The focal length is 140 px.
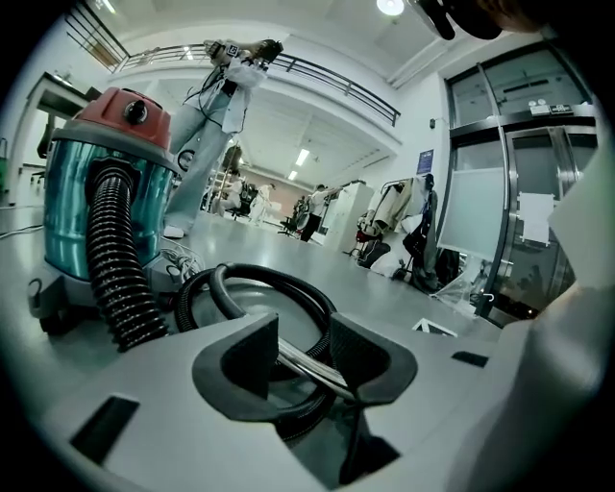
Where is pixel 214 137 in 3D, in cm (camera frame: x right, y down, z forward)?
(-51.9, -60.1, 63.5)

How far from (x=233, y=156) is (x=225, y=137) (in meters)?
2.069

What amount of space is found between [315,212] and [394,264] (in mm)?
2290

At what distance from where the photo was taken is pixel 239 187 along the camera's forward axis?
2822 mm

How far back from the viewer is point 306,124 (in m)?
2.646

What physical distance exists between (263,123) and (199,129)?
335.8cm

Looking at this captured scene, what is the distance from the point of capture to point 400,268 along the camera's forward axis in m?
1.686

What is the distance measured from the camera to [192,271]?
1.388ft

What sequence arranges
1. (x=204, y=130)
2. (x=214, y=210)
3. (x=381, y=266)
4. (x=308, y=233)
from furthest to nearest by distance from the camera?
(x=308, y=233)
(x=214, y=210)
(x=381, y=266)
(x=204, y=130)

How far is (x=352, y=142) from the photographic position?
297.5 cm

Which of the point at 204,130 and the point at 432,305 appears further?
the point at 432,305

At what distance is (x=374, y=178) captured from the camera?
3242 mm

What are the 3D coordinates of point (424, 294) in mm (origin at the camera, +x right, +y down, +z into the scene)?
(1328, 573, 1343)

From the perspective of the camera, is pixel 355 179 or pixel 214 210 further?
pixel 355 179

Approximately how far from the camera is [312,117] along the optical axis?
2440 mm

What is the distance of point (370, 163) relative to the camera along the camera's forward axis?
3.467 m

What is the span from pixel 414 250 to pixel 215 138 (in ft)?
7.173

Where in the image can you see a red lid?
(109, 109)
